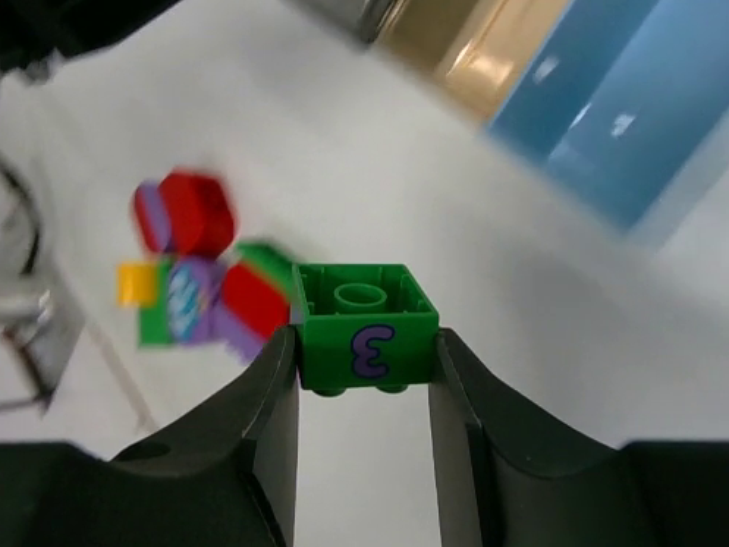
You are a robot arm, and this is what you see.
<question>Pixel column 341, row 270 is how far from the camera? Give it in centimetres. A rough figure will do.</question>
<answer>About 16 centimetres</answer>
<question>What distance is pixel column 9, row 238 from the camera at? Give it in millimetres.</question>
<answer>About 646 millimetres</answer>
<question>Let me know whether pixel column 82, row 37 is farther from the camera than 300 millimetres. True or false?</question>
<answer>False</answer>
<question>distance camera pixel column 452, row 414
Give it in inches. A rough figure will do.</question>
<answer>About 4 inches</answer>
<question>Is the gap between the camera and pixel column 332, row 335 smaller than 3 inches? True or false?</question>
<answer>False</answer>
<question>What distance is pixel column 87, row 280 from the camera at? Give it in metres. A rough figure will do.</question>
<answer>About 0.57 metres</answer>
